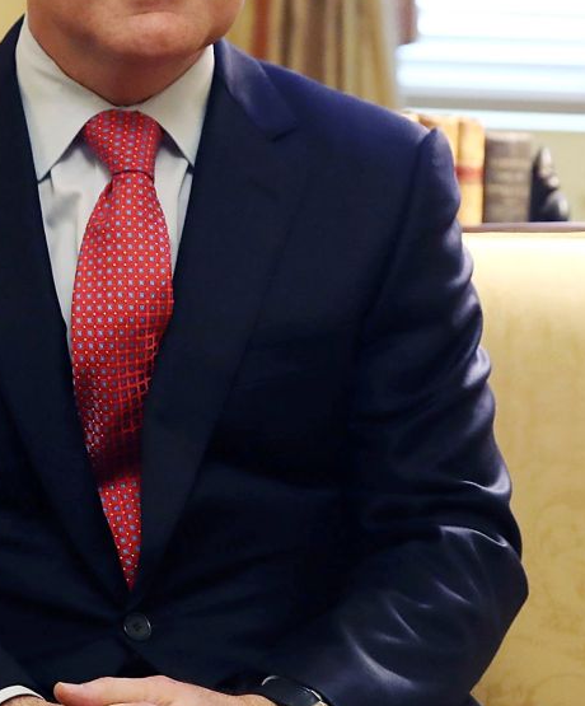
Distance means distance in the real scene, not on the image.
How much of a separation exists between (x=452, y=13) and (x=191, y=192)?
2096 mm

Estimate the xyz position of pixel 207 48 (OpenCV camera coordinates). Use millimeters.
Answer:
(-80, -286, 1681)

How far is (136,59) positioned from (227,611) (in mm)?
496

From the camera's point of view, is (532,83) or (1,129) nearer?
(1,129)

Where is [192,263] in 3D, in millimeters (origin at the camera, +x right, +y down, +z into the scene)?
(-87, -78, 1562)

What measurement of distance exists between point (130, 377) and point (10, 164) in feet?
0.73

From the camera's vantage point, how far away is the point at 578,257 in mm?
1973

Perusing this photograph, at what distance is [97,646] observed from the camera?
5.04 ft

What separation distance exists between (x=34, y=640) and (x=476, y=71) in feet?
7.47

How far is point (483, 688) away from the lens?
1.91 m

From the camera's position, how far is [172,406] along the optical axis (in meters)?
1.53

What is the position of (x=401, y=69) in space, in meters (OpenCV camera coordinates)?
(0.22, -0.56, 3.54)

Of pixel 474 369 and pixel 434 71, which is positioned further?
pixel 434 71

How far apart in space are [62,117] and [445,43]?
2.07 m

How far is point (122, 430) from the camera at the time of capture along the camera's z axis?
5.09 ft

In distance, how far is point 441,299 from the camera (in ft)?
5.28

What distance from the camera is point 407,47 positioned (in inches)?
140

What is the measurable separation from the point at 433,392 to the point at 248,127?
296 millimetres

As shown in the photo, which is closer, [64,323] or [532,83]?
[64,323]

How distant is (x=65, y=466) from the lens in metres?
1.51

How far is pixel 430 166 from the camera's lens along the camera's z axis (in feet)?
5.43
